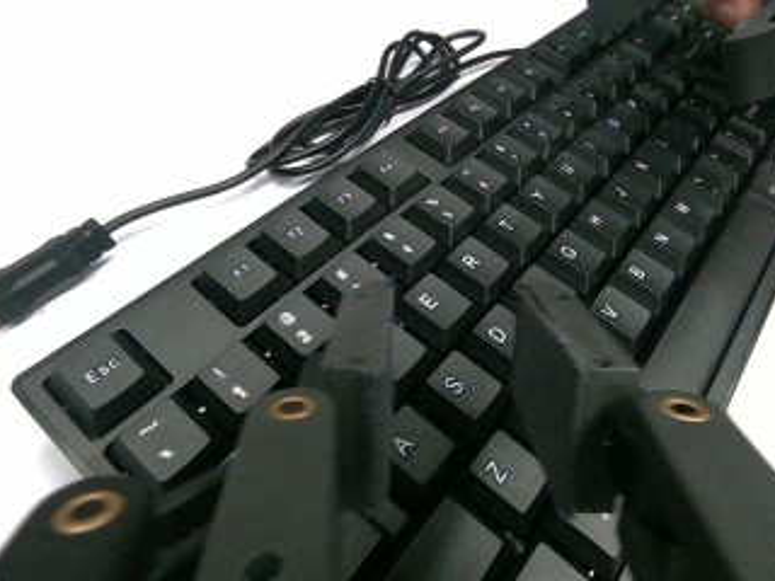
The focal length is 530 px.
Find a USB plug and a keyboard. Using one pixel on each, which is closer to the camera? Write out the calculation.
USB plug: pixel (23, 284), depth ≈ 13.4 cm
Keyboard: pixel (582, 177), depth ≈ 17.0 cm
Depths: 13.4 < 17.0
Answer: USB plug
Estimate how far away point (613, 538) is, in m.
0.103
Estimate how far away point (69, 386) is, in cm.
10.8
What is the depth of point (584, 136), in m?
0.184
